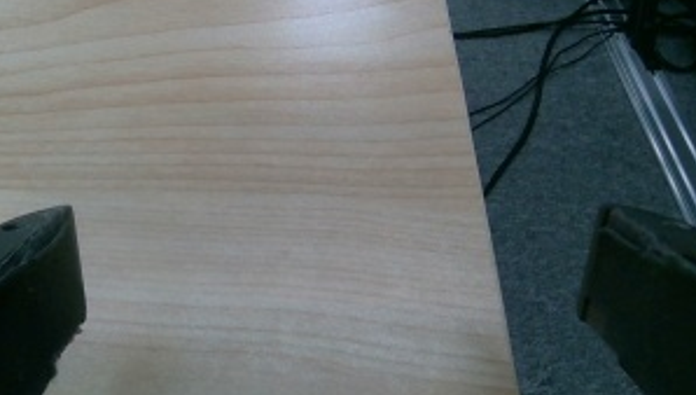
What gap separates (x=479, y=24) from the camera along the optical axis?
118.9 cm

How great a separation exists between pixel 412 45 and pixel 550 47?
1.129 metres

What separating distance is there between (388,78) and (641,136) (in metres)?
1.068

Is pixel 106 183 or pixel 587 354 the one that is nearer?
pixel 106 183

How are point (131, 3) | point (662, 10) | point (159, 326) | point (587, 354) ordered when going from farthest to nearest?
point (662, 10)
point (587, 354)
point (131, 3)
point (159, 326)

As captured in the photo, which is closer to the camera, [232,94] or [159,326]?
[159,326]

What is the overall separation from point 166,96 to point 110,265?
53 mm

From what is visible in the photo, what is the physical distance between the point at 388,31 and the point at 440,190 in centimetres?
6.1

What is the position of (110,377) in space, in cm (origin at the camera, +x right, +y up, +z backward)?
(-5.0, -3.8, -10.1)

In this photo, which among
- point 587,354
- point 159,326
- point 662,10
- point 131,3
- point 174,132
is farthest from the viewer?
point 662,10

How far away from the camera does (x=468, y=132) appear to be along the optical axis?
0.147 metres

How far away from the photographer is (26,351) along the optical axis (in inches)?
2.60

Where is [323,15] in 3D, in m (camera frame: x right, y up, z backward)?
(-0.008, 0.060, -0.166)

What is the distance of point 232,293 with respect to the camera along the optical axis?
0.114 meters

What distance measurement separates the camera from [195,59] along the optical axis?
150 millimetres

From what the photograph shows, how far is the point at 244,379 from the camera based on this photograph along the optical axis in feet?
0.344

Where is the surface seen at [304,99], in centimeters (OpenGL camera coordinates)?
(-1.3, 2.8, -14.6)

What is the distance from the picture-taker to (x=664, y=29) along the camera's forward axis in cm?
119.9

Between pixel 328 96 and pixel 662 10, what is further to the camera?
pixel 662 10

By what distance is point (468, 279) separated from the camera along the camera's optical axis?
0.404ft

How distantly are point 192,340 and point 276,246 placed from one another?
2.9cm

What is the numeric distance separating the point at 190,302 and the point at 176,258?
0.012 m

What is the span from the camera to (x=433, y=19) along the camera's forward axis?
0.558 feet
